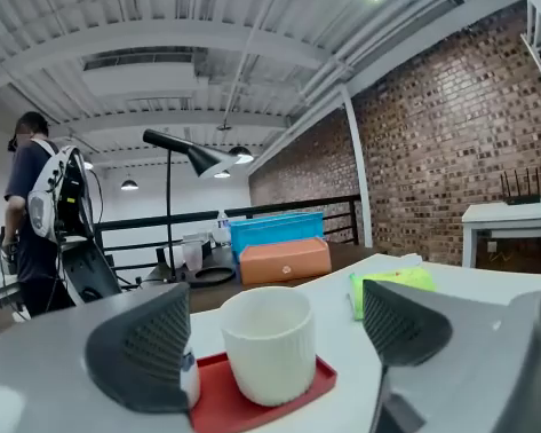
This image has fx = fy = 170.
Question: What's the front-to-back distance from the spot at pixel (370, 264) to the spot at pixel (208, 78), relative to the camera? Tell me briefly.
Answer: Estimated 1.44 meters.

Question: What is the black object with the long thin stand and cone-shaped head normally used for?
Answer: Lighting up a work area

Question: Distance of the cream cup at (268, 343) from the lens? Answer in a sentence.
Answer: I'd estimate 0.12 meters.

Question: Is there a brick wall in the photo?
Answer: Yes, there is a brick wall on the right side.

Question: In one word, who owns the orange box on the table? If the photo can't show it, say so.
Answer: Unknown

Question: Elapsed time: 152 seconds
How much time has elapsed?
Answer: The elapsed time is 152 seconds.

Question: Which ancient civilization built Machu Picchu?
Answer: Machu Picchu was built by the Inca civilization.

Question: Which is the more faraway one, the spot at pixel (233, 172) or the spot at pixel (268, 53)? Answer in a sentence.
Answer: It would be the spot at pixel (233, 172).

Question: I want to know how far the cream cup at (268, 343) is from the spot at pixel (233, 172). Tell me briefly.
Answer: Roughly 6.09 meters in a straight line.

